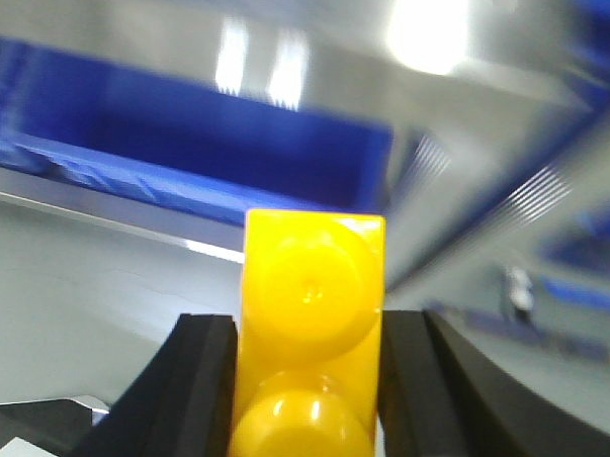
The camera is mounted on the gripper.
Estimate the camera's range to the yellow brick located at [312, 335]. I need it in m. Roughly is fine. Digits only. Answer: 0.09
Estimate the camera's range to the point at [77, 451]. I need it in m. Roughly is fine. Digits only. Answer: 0.07
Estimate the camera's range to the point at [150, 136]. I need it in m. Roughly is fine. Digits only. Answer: 0.76
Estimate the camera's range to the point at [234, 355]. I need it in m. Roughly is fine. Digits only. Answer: 0.11
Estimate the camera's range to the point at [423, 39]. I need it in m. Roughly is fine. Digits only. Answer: 0.22
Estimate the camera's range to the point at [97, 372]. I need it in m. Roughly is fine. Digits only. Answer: 1.03
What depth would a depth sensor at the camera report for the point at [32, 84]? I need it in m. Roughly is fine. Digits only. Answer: 0.61
